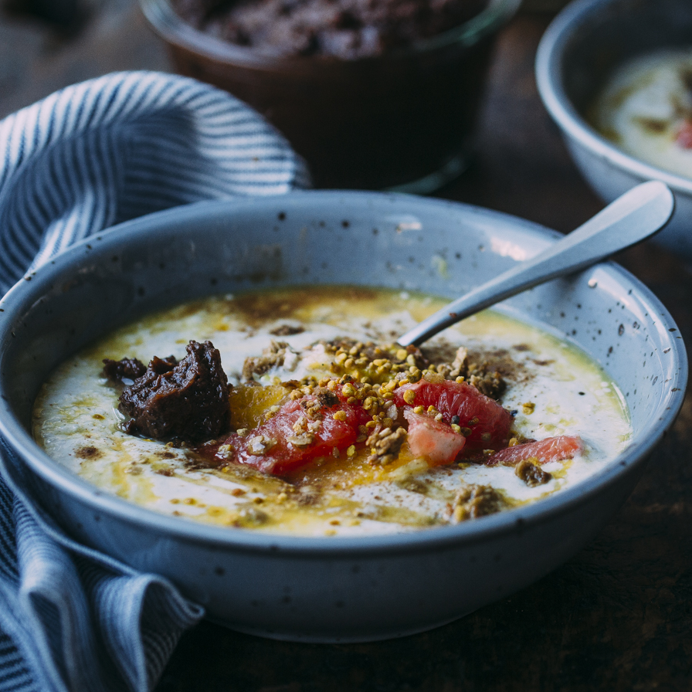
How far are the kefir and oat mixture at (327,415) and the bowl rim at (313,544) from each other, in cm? approximately 6.2 cm
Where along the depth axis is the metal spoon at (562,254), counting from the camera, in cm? approximately 49.3 cm
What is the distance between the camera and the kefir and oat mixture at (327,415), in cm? approximately 45.1 cm
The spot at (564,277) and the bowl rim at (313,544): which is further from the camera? the spot at (564,277)
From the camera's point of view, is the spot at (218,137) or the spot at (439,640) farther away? the spot at (218,137)
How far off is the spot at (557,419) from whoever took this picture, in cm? approximately 47.0 cm
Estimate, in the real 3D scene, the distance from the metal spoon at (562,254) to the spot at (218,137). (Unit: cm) approximately 11.6 cm
